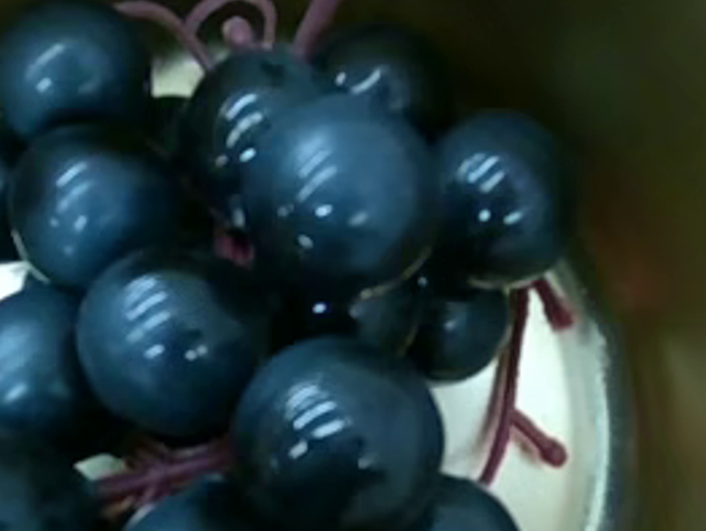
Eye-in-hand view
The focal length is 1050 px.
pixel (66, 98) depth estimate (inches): 5.2
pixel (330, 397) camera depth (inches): 4.1
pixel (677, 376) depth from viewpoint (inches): 6.0
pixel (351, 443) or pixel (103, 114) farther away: pixel (103, 114)
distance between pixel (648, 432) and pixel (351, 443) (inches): 3.0
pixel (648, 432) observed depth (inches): 6.4
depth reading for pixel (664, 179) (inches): 5.3
